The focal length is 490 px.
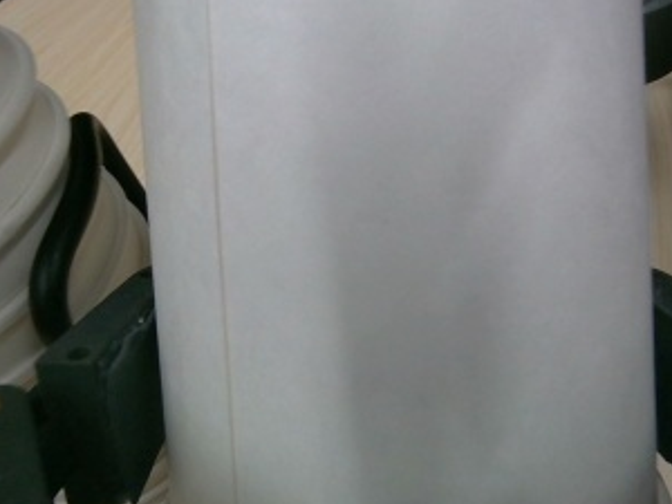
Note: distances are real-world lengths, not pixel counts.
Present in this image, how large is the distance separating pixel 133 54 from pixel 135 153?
0.127 metres

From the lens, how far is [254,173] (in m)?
0.052

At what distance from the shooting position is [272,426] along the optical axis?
55 millimetres

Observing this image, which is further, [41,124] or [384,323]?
[41,124]

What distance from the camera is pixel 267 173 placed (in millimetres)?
51

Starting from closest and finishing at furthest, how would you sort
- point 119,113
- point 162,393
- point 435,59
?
point 435,59 < point 162,393 < point 119,113

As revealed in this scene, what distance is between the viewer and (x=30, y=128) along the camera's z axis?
0.097 meters

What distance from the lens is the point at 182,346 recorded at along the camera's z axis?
0.061m

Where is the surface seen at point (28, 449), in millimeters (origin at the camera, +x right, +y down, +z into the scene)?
(-33, 21, 53)

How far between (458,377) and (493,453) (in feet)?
0.033

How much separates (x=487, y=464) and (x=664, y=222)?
23.8 centimetres

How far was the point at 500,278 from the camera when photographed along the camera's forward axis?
52 mm

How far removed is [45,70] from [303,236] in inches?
17.48

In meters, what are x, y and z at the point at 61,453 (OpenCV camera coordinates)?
(-0.036, 0.026, 0.064)

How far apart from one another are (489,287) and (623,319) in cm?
2.1

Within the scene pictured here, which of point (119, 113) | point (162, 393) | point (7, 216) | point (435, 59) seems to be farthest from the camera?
point (119, 113)

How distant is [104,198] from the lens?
0.123m

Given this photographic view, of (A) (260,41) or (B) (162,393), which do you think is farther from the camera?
(B) (162,393)

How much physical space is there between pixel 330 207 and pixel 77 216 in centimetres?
7.4

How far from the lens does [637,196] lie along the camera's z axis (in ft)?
0.197

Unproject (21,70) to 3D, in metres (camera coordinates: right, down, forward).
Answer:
(-0.062, -0.035, 0.096)

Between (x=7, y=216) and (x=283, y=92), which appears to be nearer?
(x=283, y=92)

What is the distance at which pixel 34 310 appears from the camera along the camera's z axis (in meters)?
0.094
